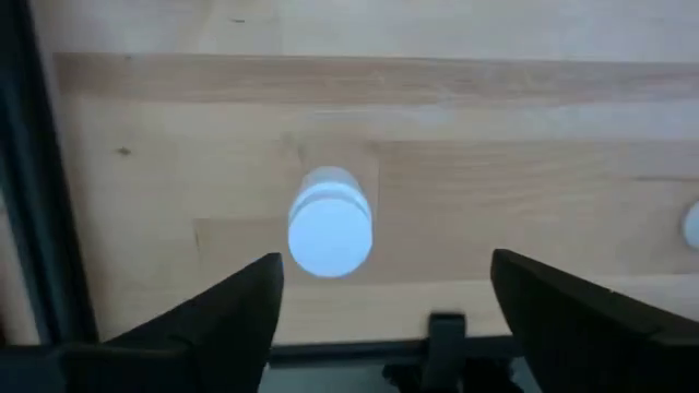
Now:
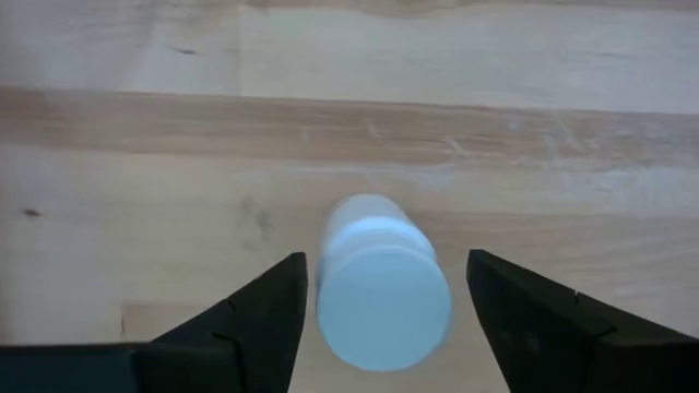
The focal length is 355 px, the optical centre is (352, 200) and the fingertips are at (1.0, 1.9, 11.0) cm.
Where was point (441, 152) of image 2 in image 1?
[433, 95]
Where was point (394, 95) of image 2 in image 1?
[398, 51]
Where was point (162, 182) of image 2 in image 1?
[223, 125]
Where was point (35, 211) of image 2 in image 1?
[127, 150]
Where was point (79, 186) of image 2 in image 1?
[159, 129]
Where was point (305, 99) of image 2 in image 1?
[330, 56]
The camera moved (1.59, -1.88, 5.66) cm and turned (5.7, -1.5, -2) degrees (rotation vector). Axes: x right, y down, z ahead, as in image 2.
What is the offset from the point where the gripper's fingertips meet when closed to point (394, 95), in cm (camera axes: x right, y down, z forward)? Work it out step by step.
In image 1: (398, 51)
Lens distortion: small
Without the rotation = (398, 51) rotated by (-5.7, 1.5, 2) degrees = (410, 92)
Parallax in x = 410 - 394 = 16 px
Pixels from centre = 410 - 352 = 58 px
Depth = (focal length * move right - pixels from centre * move ahead) / parallax = (355 * 1.59 - 58 * 5.66) / 16 = (564.45 - 328.28) / 16 = 236.17 / 16 = 14.8 cm
Right of the camera = (x - centre x) * depth / focal length = (394 - 352) * 14.8 / 355 = 1.8 cm
Down from the camera = (y - centre y) * depth / focal length = (95 - 200) * 14.8 / 355 = -4.4 cm
Offset = (right, down, depth) - fingertips = (1.8, -4.4, 14.8) - (1.0, 1.9, 11.0) = (0.8, -6.3, 3.8) cm
Between the fingers? no
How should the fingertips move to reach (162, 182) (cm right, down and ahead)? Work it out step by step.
In image 1: (223, 125)
Lens distortion: small
Without the rotation = (223, 125) rotated by (-5.7, 1.5, 2) degrees = (237, 158)
Parallax in x = 237 - 162 = 75 px
Pixels from centre = 237 - 352 = -115 px
Depth = (focal length * move right - pixels from centre * move ahead) / parallax = (355 * 1.59 - (-115) * 5.66) / 75 = (564.45 - (-650.9)) / 75 = 1215.35 / 75 = 16.2 cm
Right of the camera = (x - centre x) * depth / focal length = (162 - 352) * 16.2 / 355 = -8.7 cm
Down from the camera = (y - centre y) * depth / focal length = (182 - 200) * 16.2 / 355 = -0.8 cm
Offset = (right, down, depth) - fingertips = (-8.7, -0.8, 16.2) - (1.0, 1.9, 11.0) = (-9.7, -2.7, 5.2) cm
Between the fingers? no
